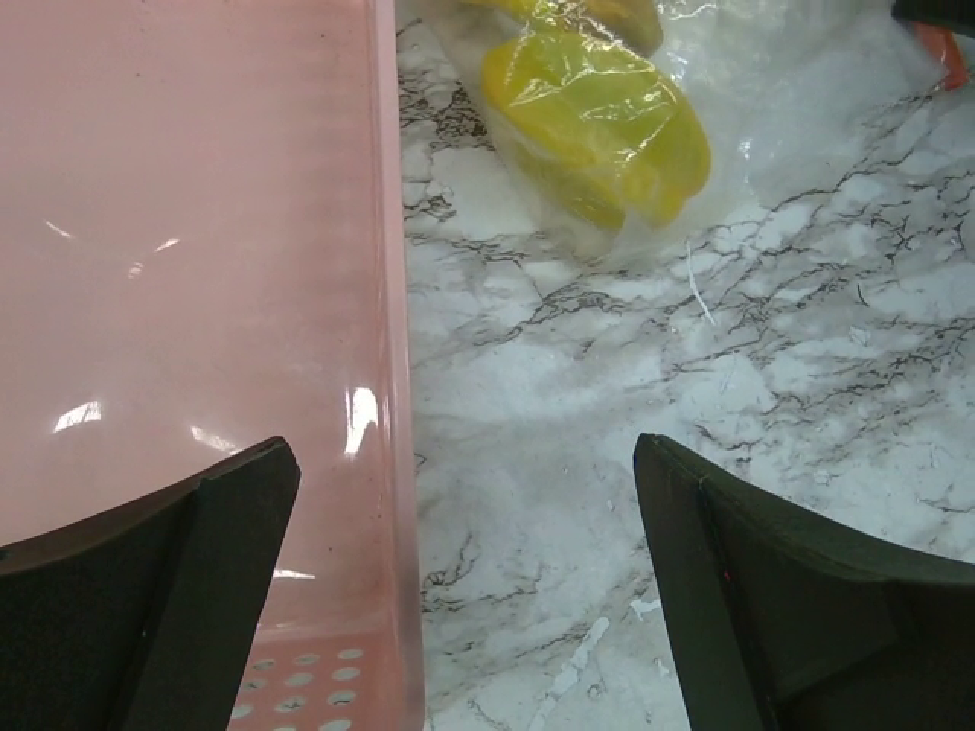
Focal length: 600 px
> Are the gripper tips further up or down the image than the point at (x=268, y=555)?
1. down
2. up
2
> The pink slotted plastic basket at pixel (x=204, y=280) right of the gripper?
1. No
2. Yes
1
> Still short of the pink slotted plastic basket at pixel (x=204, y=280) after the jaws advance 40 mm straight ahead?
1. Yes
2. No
1
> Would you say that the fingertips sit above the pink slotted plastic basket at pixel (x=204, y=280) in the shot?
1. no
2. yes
1
